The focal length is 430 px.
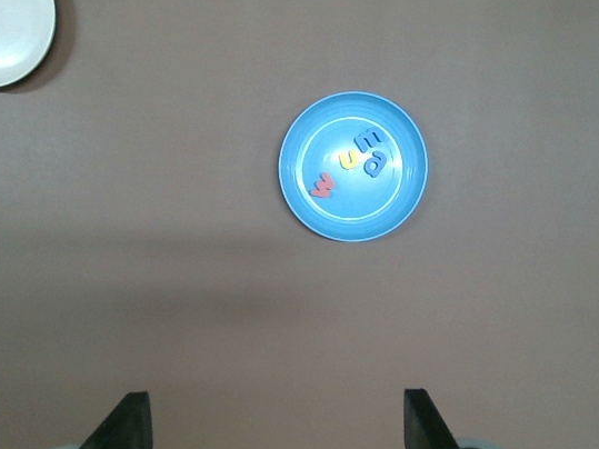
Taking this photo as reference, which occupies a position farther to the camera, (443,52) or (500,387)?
(500,387)

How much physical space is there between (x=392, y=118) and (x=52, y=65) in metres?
0.465

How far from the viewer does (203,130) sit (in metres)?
0.595

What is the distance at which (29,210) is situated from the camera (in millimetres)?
609

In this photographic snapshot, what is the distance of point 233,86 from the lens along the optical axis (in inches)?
23.19

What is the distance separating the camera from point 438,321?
610mm

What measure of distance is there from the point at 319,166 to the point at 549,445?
540 millimetres

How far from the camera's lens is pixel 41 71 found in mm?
592

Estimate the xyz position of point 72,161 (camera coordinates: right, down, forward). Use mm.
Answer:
(-315, -87, 602)

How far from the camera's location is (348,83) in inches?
23.09

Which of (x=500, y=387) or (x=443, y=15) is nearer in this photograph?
(x=443, y=15)

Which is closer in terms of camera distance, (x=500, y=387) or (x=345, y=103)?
(x=345, y=103)

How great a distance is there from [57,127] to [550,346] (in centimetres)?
76.5

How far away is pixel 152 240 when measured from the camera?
0.610 meters

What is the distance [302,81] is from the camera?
58.7cm

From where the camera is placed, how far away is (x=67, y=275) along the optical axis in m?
0.616

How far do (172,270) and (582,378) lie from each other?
0.619 meters

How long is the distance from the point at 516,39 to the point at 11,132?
69.9 cm

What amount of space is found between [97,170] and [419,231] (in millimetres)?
457

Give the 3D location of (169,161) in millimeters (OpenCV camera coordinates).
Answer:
(-179, -86, 600)

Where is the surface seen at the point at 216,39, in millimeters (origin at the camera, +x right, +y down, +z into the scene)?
(-111, -248, 584)
